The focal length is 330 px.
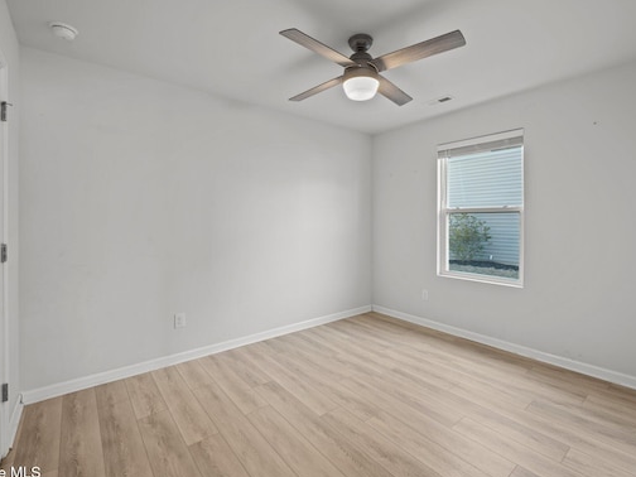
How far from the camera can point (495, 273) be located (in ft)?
11.3

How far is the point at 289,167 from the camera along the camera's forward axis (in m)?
3.81

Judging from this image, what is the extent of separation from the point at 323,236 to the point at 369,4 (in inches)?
106

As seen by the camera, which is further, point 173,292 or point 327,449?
point 173,292

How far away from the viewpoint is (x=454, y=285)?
3.71 meters

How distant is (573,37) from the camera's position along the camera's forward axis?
83.4 inches

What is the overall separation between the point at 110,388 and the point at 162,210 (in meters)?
1.47

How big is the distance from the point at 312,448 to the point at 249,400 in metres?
0.70

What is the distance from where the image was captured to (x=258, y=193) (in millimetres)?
3556

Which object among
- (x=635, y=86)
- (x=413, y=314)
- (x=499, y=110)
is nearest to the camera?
(x=635, y=86)

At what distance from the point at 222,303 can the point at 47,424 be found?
149 cm

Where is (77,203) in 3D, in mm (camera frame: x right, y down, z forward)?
(-1841, -272, 2570)

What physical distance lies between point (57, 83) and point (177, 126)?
2.80 ft

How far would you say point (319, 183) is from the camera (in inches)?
162

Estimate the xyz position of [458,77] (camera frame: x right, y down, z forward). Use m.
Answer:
(1.22, -1.40, 2.74)

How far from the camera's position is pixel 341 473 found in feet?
5.73

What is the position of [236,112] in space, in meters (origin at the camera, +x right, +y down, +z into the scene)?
(-0.83, -1.30, 3.35)

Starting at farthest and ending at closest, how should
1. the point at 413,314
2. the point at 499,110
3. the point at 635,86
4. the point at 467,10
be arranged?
1. the point at 413,314
2. the point at 499,110
3. the point at 635,86
4. the point at 467,10

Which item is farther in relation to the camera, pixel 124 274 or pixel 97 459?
pixel 124 274

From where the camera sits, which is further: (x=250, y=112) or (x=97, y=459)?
(x=250, y=112)

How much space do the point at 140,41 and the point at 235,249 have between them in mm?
1914

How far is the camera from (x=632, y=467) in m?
1.73

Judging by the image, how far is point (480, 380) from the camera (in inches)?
106
